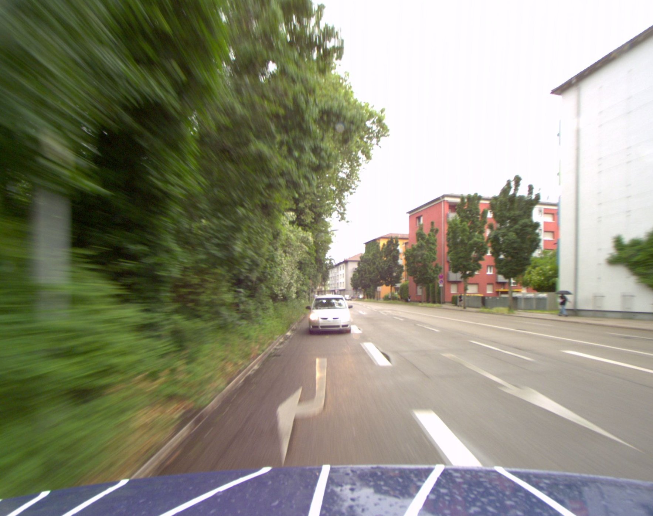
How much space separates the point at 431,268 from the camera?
44046 mm

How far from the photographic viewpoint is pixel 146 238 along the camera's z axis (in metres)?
4.65

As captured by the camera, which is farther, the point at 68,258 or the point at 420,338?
the point at 420,338

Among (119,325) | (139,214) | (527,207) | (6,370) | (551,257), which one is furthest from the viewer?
(551,257)

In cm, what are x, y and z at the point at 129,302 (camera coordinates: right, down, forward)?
(-271, 63, 461)

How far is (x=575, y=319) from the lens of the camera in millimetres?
19534

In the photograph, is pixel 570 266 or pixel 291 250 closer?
pixel 291 250

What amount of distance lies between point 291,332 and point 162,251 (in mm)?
10366

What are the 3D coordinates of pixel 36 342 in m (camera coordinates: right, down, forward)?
(-2.05, 0.60, 2.32)

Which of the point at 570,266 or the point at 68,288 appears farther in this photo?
the point at 570,266

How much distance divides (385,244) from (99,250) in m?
68.2

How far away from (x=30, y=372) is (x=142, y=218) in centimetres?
295

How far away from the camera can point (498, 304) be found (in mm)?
31408

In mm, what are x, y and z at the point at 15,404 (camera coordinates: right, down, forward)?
(-1802, 850, 1864)

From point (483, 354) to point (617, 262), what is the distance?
16926 millimetres

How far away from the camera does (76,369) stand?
7.93 ft

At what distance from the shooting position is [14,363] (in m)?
2.10

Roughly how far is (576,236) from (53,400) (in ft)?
88.9

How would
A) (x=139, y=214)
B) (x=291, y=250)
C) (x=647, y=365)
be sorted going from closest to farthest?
(x=139, y=214) → (x=647, y=365) → (x=291, y=250)

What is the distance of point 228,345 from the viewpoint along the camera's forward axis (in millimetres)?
7590

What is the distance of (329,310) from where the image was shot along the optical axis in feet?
46.3

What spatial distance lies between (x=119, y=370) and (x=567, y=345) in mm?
11217

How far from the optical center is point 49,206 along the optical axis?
8.23ft
